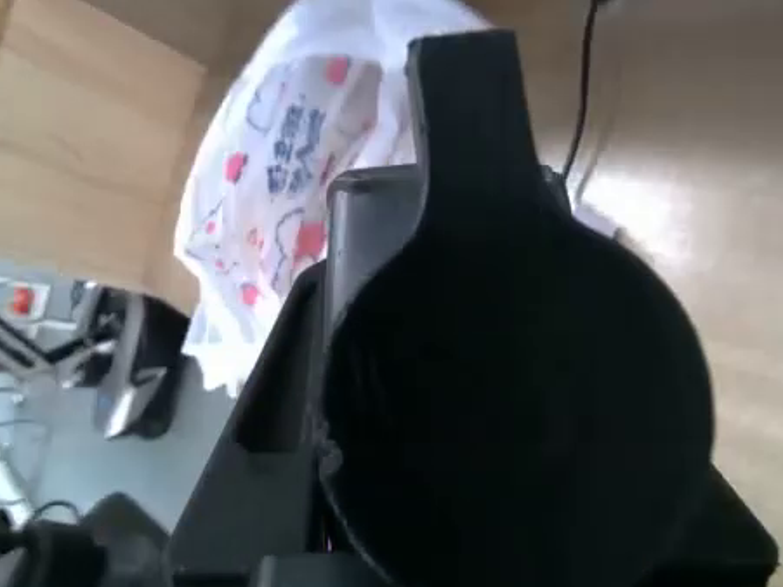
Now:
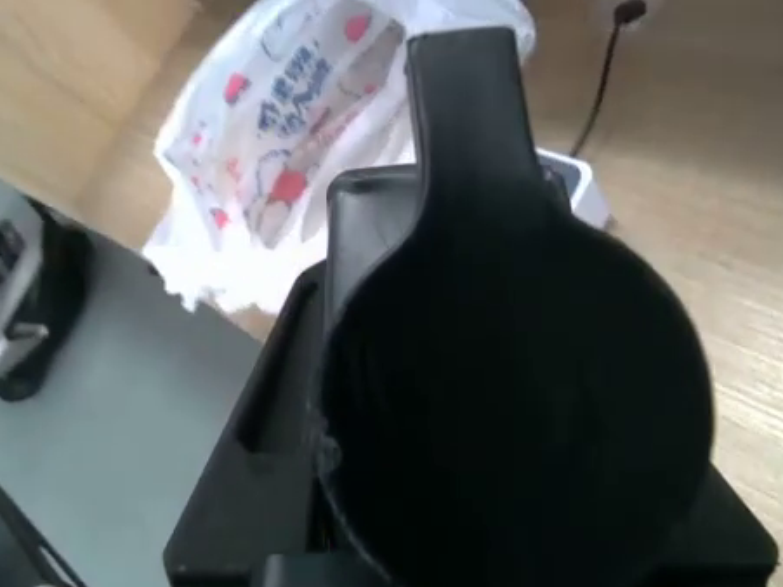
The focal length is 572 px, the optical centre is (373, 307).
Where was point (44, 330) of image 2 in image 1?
[161, 372]
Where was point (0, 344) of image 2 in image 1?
[129, 392]
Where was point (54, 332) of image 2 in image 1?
[169, 372]
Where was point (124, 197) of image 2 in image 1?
[180, 267]
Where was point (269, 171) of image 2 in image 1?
[288, 232]
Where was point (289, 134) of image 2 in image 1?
[299, 191]
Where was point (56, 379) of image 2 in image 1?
[183, 413]
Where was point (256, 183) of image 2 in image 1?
[278, 248]
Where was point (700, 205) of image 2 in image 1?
[712, 196]
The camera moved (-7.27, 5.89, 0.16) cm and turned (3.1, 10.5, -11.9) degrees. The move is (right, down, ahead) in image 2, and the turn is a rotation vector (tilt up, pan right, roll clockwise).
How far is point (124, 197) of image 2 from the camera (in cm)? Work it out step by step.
Same point in image 1: (180, 267)
Lens distortion: small
Corrected for the turn = (180, 267) rotated by (-3.1, -10.5, 11.9) degrees = (67, 242)
Shift in x = 67 − 124 = -57 px
Pixels from centre = 67 − 373 = -306 px
Depth = (focal length × move right − pixels from centre × move ahead) ÷ shift = (572 × (-7.27) − (-306) × 0.16) ÷ (-57) = (-4158.44 − (-48.96)) ÷ (-57) = -4109.48 ÷ (-57) = 72.1 cm
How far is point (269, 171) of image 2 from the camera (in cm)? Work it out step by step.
Same point in image 1: (288, 232)
Lens distortion: small
Corrected for the turn = (288, 232) rotated by (-3.1, -10.5, 11.9) degrees = (193, 233)
Shift in x = 193 − 269 = -76 px
Pixels from centre = 193 − 373 = -180 px
Depth = (focal length × move right − pixels from centre × move ahead) ÷ shift = (572 × (-7.27) − (-180) × 0.16) ÷ (-76) = (-4158.44 − (-28.8)) ÷ (-76) = -4129.64 ÷ (-76) = 54.3 cm
